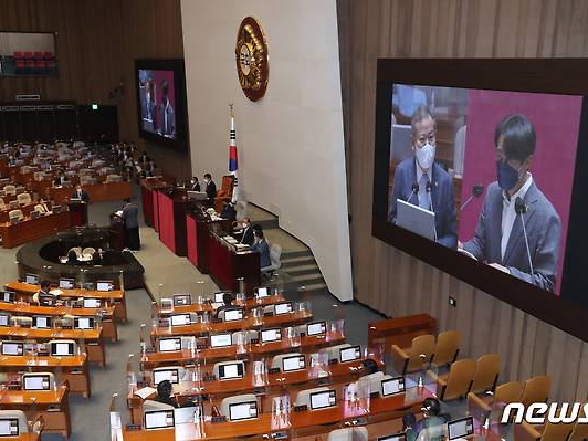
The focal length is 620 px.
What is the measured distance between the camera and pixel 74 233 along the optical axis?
1710 cm

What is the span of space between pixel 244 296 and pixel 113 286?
134 inches

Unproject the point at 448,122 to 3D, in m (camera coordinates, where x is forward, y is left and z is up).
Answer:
(10.05, -2.50, 1.59)

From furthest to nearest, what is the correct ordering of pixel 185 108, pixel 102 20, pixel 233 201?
pixel 102 20 > pixel 185 108 > pixel 233 201

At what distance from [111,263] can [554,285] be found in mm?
10530

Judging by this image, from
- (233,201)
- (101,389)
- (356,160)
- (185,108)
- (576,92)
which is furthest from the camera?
(185,108)

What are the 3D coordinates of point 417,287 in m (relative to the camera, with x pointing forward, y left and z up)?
(11.75, -2.34, -1.28)

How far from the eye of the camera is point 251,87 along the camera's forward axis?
55.2ft

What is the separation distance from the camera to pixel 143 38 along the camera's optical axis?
27312 millimetres

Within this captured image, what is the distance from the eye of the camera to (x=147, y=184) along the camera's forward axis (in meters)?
19.3

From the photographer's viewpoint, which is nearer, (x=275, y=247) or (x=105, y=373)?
(x=105, y=373)

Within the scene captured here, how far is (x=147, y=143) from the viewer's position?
28374 mm

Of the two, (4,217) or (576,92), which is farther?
(4,217)

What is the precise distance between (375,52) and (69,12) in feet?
79.1

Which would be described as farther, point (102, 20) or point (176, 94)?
point (102, 20)

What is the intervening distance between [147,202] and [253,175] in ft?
12.1

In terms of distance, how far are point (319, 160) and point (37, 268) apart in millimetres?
7018

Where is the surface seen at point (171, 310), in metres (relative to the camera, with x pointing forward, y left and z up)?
(11.99, 2.37, -1.74)

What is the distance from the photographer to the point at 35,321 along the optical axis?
35.6ft

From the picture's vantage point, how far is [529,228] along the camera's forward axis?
8.57 meters

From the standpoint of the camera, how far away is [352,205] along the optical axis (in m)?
13.5

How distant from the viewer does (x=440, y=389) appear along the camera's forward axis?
9.29 m

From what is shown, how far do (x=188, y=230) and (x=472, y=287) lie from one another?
7.96 m
